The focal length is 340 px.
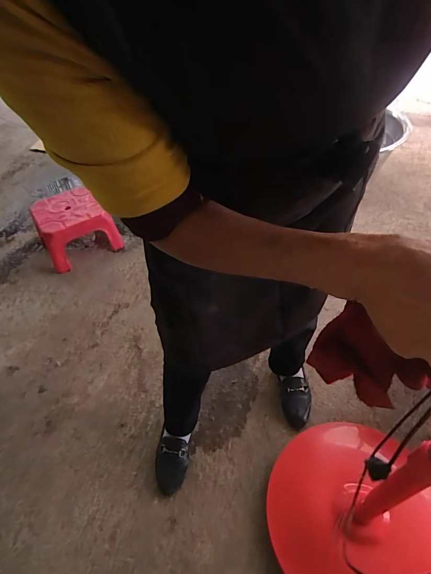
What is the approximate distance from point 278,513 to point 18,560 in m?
0.614

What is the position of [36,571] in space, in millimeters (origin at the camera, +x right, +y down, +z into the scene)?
(-408, 648, 770)

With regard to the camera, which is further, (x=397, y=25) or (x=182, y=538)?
(x=182, y=538)

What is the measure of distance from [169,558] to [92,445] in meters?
0.344

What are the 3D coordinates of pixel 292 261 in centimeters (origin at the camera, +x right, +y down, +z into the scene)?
(6.3, -2.1, 27.8)

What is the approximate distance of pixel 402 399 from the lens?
3.192 ft

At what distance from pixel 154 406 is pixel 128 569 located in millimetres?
376

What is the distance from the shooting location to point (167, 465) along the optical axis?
88.1 centimetres

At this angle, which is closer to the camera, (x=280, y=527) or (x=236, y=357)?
(x=236, y=357)

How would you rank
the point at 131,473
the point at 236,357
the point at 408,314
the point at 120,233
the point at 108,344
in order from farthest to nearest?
the point at 120,233 > the point at 108,344 > the point at 131,473 > the point at 236,357 > the point at 408,314

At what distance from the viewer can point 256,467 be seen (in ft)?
2.916

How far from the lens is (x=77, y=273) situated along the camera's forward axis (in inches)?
56.04

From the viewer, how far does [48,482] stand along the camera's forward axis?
88.6cm

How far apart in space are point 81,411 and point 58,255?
0.626 m

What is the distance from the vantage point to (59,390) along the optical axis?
41.75 inches

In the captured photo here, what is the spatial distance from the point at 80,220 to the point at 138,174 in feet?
4.027

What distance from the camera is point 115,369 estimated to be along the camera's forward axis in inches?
43.55

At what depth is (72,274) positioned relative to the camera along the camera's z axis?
55.98 inches

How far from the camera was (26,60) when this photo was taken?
0.585 feet

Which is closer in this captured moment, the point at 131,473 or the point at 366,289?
the point at 366,289

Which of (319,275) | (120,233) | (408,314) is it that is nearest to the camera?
(408,314)

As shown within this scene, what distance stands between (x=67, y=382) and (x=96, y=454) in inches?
10.19

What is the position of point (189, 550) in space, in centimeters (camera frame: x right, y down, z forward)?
(-6.0, 61.0, 78.2)
